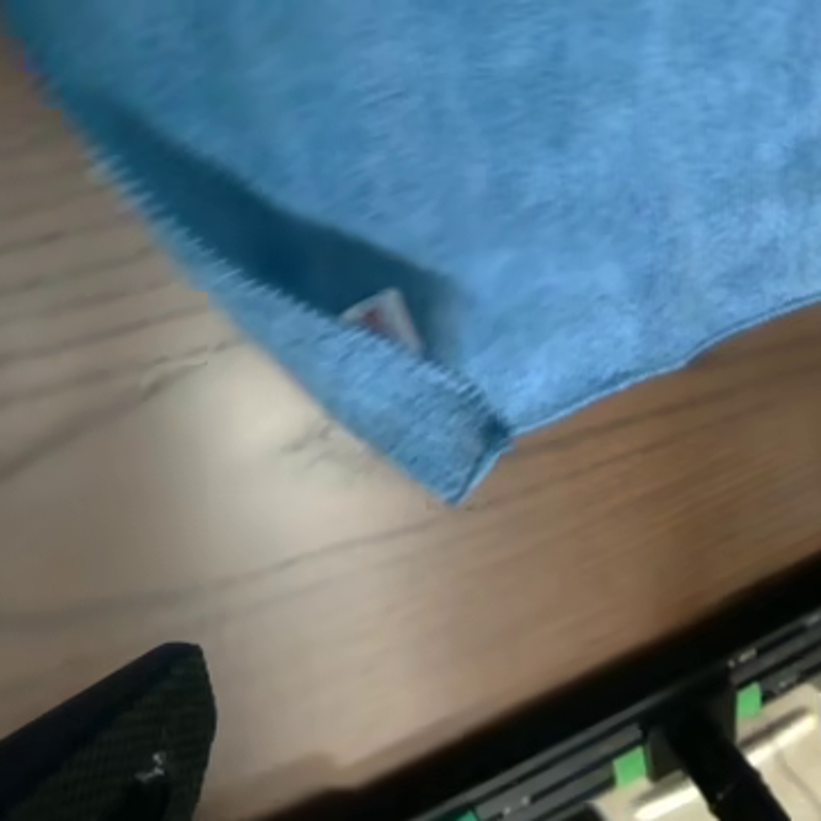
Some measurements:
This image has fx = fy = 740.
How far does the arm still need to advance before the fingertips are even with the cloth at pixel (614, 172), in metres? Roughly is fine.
Close to 0.14 metres.

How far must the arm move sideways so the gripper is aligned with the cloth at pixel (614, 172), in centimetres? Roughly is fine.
Maybe 3 centimetres to the right.

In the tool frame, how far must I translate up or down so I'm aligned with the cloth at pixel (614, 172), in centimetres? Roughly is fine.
Go 4 centimetres up.

